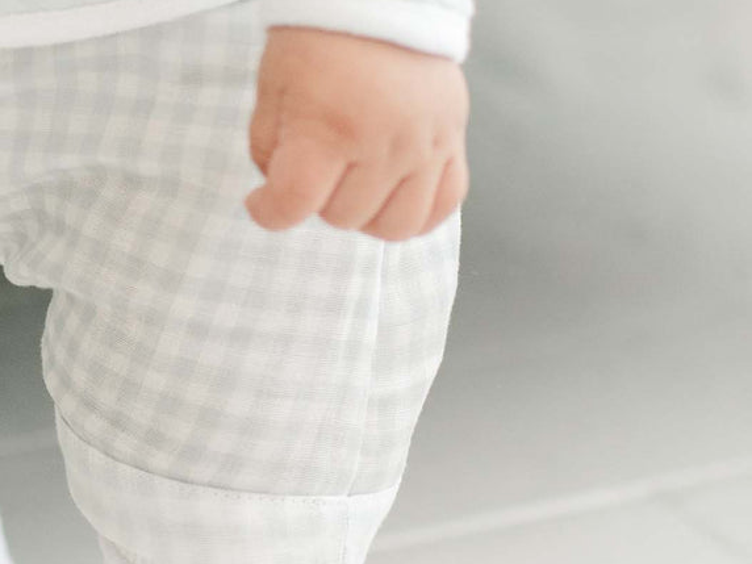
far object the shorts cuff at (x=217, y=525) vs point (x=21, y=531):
point (x=21, y=531)
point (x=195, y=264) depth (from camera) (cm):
68
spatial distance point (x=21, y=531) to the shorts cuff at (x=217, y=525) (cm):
30
